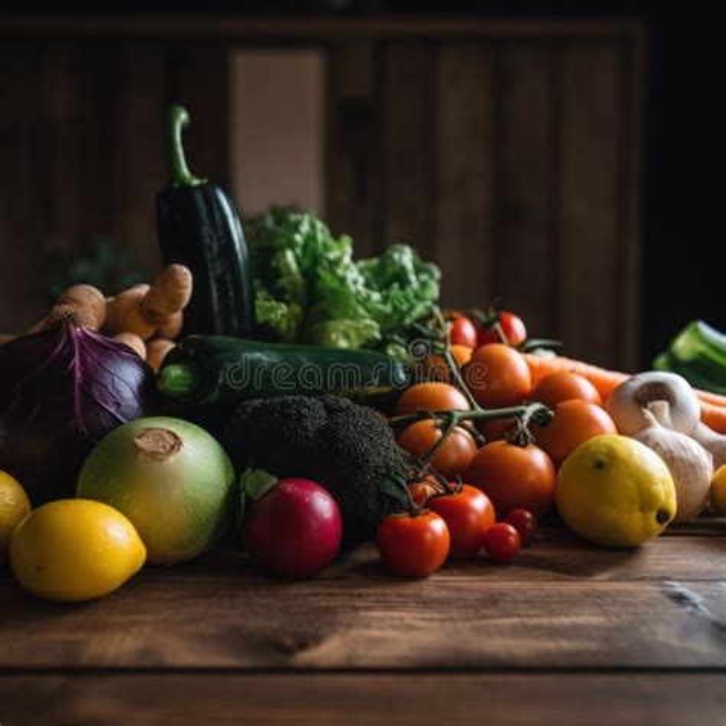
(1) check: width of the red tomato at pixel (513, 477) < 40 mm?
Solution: nope
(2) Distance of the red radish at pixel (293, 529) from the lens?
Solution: 812 mm
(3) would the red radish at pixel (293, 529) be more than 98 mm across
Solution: nope
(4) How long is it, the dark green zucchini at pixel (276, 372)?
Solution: 172 mm
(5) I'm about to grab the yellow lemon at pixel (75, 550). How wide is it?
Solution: 53 mm
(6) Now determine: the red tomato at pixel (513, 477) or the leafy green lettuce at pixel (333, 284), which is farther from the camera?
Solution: the leafy green lettuce
